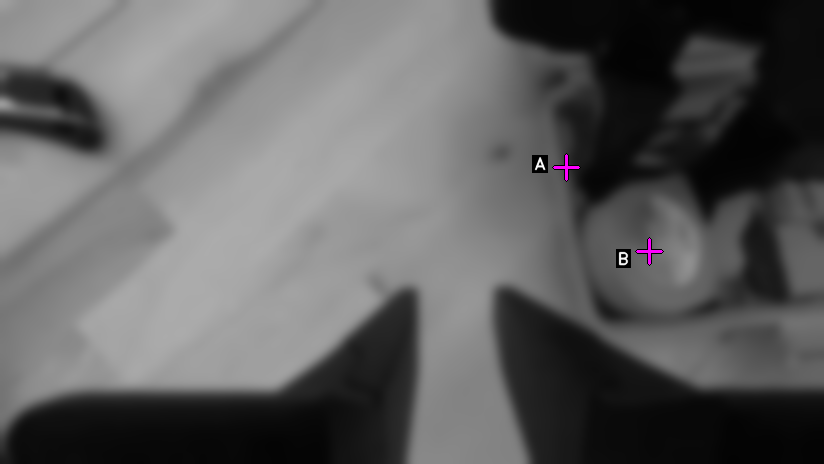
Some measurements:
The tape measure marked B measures 2 inches across.
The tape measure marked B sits 7 inches from the camera.
